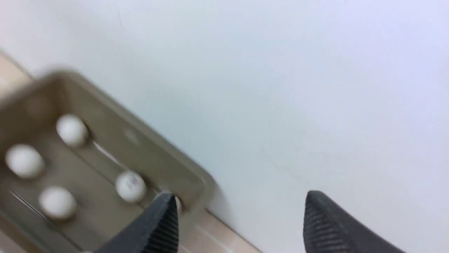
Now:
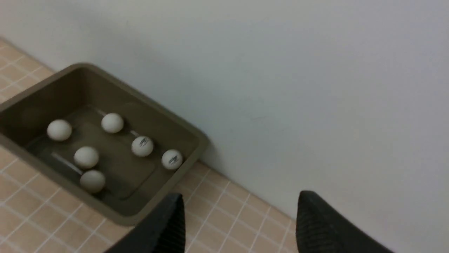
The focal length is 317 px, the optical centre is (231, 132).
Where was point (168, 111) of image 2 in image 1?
[165, 143]
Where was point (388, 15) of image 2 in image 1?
out of view
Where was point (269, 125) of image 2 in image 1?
[303, 180]
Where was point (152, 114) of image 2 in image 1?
[145, 145]
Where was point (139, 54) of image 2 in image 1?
[131, 70]
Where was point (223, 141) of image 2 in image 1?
[235, 188]
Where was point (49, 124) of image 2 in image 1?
[10, 151]
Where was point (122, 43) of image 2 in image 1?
[109, 54]
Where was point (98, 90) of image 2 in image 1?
[76, 108]
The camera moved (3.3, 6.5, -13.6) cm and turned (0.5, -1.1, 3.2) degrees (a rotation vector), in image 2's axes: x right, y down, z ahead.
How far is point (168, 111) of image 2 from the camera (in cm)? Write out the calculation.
Match in image 1: (165, 143)
Lens distortion: small
Without the rotation = (165, 143) rotated by (-0.5, 1.1, -3.2) degrees = (172, 149)
Shift in y = 149 − 111 = 38 px
Pixels from centre = 149 − 132 = 17 px
Depth = (focal length × move down − pixels from centre × move ahead) ÷ shift = (317 × 6.5 − 17 × (-13.6)) ÷ 38 = (2060.5 − (-231.2)) ÷ 38 = 2291.7 ÷ 38 = 60.3 cm
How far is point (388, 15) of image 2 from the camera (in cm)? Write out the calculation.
Match in image 1: out of view, so can't triangulate
Estimated depth ≈ 32.4 cm
